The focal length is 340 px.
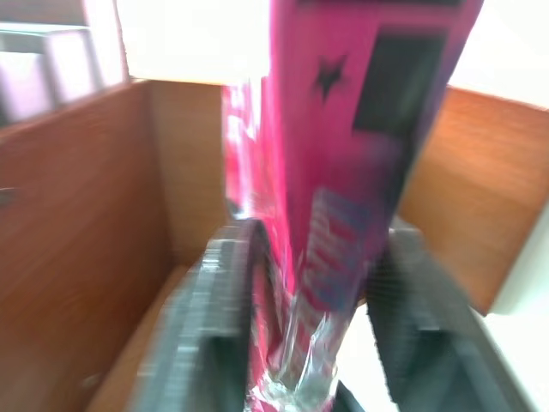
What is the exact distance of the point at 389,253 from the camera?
0.223 ft

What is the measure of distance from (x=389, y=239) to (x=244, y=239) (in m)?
0.031

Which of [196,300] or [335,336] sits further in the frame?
[335,336]

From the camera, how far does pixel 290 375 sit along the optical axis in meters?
0.093

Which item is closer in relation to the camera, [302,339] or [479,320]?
[479,320]

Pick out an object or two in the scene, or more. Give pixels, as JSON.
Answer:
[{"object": "pink book", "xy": [343, 154]}]

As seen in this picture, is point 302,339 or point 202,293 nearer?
point 202,293

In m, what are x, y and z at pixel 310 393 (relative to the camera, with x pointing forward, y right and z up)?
(0.096, 0.010, -0.053)

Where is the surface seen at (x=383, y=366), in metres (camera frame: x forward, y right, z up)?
(0.069, 0.022, -0.033)

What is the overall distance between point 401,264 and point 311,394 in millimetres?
54

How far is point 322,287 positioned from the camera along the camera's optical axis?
0.230 ft

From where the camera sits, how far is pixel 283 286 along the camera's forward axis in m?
0.075

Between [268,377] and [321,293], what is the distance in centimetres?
4.0

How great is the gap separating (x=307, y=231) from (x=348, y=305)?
0.076 feet

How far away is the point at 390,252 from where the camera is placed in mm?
68

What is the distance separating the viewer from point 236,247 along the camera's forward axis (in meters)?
0.072

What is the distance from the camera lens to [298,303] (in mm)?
75

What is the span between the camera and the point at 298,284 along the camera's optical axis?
2.78 inches
